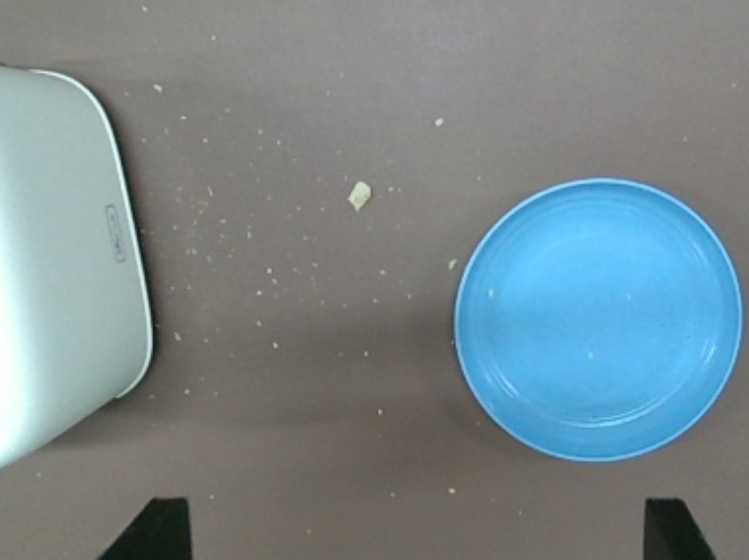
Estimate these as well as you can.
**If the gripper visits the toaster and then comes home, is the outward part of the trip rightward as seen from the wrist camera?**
no

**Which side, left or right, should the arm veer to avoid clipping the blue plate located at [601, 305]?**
left

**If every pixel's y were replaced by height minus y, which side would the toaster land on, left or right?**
left

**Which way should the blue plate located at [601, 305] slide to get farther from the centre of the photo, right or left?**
right

